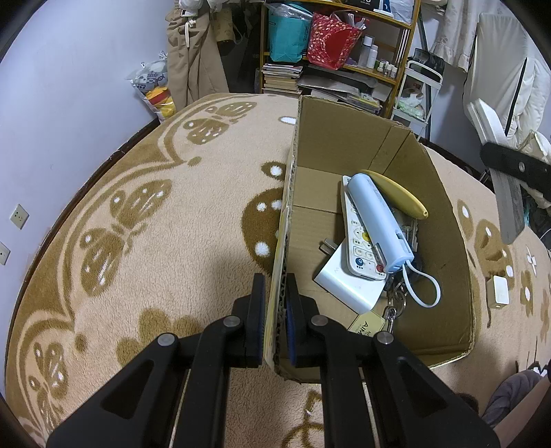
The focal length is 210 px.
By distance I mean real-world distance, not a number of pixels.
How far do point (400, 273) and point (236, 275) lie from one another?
161mm

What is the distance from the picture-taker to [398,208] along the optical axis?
7.86 inches

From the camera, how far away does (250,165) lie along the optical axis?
11.57 inches

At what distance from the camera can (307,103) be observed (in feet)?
0.659

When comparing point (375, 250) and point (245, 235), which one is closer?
point (375, 250)

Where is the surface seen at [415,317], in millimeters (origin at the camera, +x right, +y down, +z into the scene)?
(137, 89, 155)

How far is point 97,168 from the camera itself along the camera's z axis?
79.7cm

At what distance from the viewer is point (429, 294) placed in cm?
14.7

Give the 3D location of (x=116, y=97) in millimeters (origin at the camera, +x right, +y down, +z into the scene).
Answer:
(-775, -635, 690)

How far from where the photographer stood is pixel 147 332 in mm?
165

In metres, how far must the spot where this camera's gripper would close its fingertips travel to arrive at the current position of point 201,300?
0.098

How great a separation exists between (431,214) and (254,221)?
0.626ft

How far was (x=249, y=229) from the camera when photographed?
235mm

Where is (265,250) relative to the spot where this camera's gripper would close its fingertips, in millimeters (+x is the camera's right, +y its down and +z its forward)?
(-7, -8, 91)

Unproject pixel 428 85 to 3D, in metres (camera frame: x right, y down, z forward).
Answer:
(0.913, -0.814, 0.781)

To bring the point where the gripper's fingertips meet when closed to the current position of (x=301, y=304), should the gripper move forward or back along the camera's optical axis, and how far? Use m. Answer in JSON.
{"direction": "back", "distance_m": 0.041}

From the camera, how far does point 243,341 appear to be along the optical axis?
0.072 m

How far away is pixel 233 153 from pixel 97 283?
26.9 cm

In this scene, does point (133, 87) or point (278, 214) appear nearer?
point (278, 214)

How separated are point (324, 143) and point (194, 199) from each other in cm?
17.9

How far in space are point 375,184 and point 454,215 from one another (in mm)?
98

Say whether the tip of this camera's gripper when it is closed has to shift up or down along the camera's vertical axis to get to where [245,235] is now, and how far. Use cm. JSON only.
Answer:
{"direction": "up", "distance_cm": 2.3}

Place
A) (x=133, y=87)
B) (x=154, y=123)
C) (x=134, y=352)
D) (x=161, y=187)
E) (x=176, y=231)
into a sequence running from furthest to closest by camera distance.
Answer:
(x=154, y=123) → (x=133, y=87) → (x=161, y=187) → (x=176, y=231) → (x=134, y=352)

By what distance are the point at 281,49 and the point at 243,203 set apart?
2.984ft

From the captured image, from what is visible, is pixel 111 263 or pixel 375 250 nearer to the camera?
pixel 375 250

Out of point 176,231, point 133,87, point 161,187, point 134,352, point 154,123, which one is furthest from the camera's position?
point 154,123

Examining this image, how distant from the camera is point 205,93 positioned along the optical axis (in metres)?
0.913
